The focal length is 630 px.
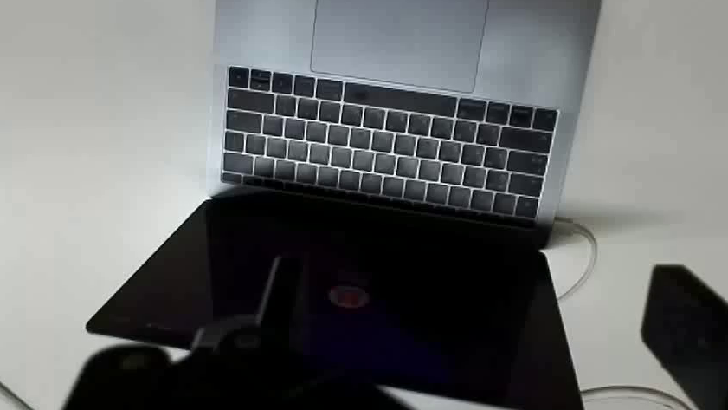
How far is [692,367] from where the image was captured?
13.9 cm

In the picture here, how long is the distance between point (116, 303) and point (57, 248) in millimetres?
240

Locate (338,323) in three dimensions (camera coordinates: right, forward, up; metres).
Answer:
(-0.017, 0.416, -0.078)

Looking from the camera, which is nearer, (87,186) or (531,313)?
(531,313)

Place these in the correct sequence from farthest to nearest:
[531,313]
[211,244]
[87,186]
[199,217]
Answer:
[87,186]
[199,217]
[211,244]
[531,313]

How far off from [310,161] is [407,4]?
151 mm

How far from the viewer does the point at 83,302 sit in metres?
0.620

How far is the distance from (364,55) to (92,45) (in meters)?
0.239

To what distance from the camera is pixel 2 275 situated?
623mm

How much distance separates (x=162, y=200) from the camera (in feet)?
1.909

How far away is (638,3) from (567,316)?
0.266 m

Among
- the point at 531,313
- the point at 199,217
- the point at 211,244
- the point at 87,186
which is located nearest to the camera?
the point at 531,313

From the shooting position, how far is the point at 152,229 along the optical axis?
59.1cm

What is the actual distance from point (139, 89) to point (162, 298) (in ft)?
0.731

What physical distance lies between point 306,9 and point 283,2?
20 millimetres

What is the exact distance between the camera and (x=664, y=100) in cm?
50.9

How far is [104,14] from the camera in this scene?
0.544 metres

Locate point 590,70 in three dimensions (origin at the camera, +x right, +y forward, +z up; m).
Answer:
(0.181, 0.510, 0.107)

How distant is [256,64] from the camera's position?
1.748ft

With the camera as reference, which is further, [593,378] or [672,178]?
[593,378]

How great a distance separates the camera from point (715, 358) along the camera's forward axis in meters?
0.130

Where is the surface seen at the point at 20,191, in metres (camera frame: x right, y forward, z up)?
(-0.323, 0.596, 0.013)

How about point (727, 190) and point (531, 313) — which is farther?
point (727, 190)
